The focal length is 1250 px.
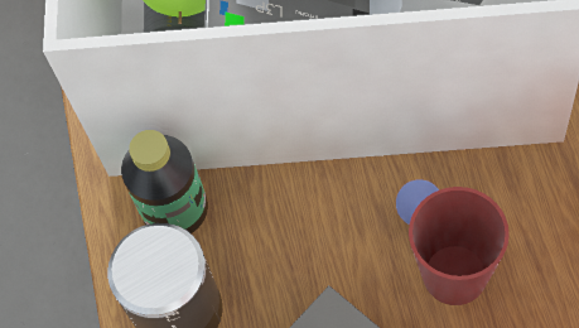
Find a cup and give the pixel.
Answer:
[458,242]

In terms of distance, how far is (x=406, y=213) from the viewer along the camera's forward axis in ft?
3.411

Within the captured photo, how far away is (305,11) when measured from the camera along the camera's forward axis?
1047 millimetres

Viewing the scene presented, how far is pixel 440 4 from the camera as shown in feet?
3.778

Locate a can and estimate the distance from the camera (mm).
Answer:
(165,288), 945 mm

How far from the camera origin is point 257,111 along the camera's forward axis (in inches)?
39.79

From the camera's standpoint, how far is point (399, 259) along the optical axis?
105.5cm

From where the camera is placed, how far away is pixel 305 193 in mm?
1088

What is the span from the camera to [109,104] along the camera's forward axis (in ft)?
3.244
